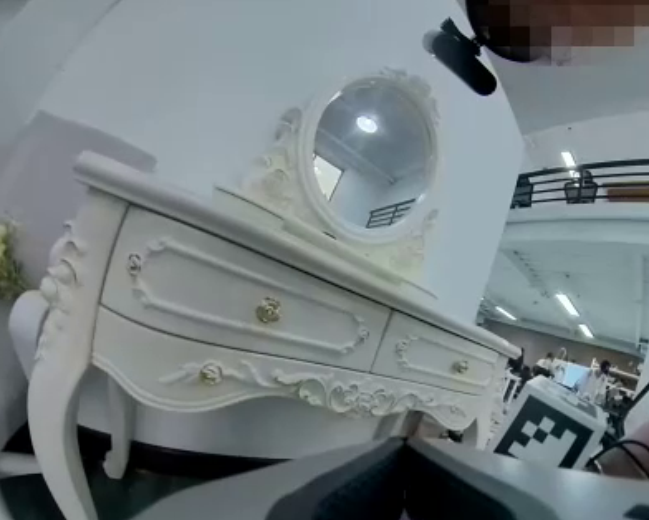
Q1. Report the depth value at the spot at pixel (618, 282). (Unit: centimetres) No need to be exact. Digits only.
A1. 212

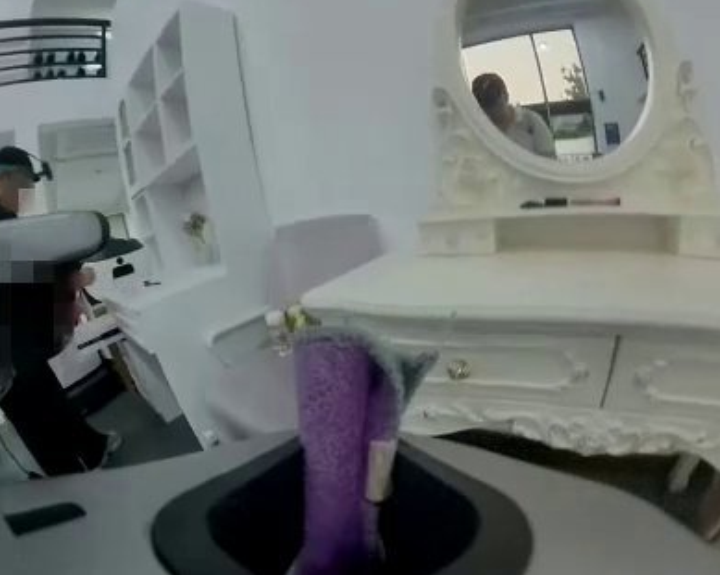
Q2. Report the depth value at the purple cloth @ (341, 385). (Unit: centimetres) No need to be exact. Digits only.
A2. 8

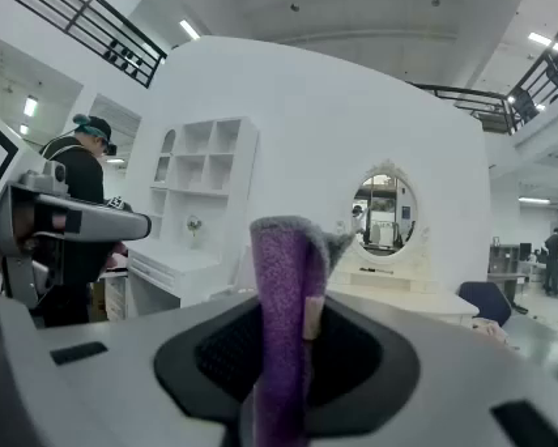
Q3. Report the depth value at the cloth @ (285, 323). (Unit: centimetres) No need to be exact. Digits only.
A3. 9

